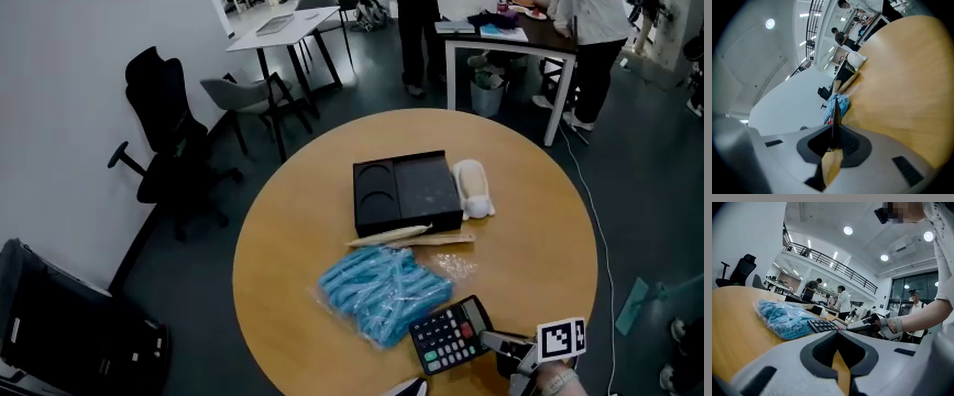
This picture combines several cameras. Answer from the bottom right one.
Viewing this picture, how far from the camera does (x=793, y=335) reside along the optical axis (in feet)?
0.502

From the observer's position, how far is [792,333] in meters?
0.151

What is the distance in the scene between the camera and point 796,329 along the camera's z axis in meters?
0.163

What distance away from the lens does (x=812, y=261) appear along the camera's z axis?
10.485ft

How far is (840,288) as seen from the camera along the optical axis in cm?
195.9
